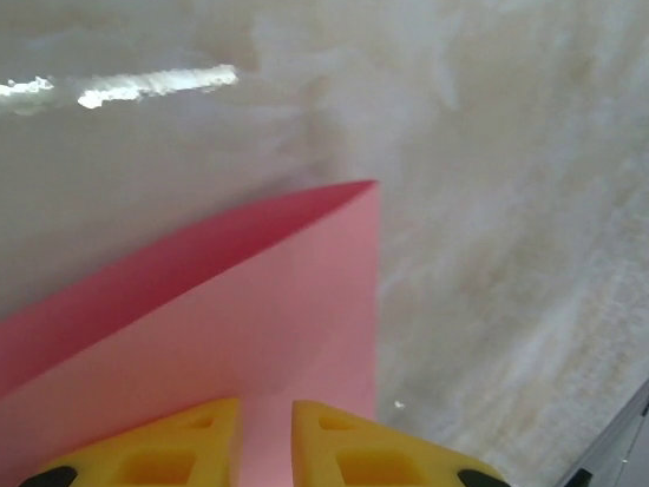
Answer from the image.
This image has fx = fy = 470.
1. The paper at (283, 318): lateral and vertical shift needed to align the TCP (mm)?
3 to the right / 18 up
2. how far do the fingers have to go forward to get to the paper at (283, 318)
In mm, please. Just the number.
10
